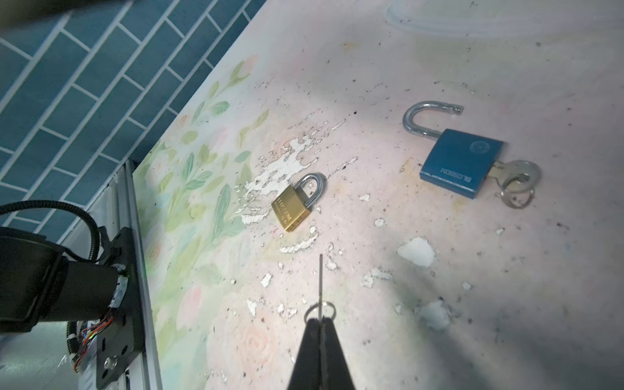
Which way along the image's horizontal axis does the small key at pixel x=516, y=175 need to go to meet the brass padlock at pixel x=291, y=210? Reply with left or right.
left
On the image's horizontal axis, does the blue open-shackled padlock at pixel x=458, y=165 fall left or right of the brass padlock at pixel x=291, y=210?
right
Is the small key positioned nearer to the camera than the brass padlock at pixel x=291, y=210, or farther away from it? Answer with closer or farther.
closer
